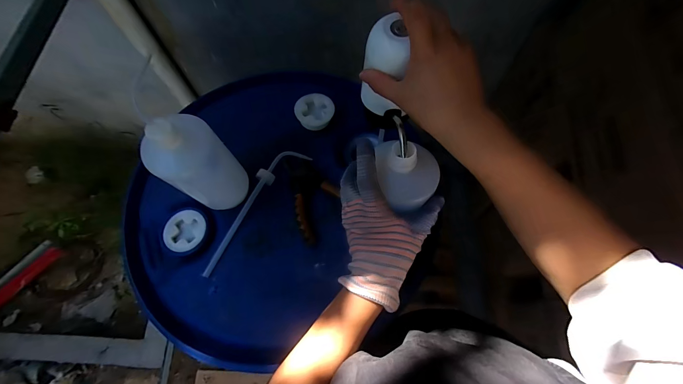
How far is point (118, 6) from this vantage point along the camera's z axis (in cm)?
88.6

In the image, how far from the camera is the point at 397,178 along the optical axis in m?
0.33

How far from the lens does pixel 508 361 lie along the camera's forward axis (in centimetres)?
22.5

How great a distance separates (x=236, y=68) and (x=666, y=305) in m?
1.25

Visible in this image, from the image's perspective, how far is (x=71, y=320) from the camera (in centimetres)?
141.2

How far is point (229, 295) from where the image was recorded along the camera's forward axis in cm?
47.7

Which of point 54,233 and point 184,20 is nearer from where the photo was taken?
point 184,20

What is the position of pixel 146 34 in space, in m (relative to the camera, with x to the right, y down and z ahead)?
(-0.652, -0.526, 0.988)

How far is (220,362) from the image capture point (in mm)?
437

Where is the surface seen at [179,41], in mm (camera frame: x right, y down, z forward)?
(-592, -553, 1082)

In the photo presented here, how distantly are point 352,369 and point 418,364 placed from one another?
2.68 inches

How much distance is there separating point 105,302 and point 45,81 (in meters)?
1.03

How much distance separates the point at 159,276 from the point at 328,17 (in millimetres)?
917

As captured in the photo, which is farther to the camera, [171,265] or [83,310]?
[83,310]

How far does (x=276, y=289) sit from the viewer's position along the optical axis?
0.48 metres

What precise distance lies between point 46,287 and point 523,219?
2.04 m

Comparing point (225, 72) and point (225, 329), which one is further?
point (225, 72)

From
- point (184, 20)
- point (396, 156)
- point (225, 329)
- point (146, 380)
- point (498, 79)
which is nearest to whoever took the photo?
point (396, 156)

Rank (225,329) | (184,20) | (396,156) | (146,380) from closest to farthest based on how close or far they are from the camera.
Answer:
1. (396,156)
2. (225,329)
3. (184,20)
4. (146,380)

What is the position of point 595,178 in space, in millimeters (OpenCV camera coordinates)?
(578, -30, 673)

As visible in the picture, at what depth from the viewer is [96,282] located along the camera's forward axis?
1517 millimetres

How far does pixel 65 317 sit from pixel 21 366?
0.21 m

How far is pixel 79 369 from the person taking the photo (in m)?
1.33
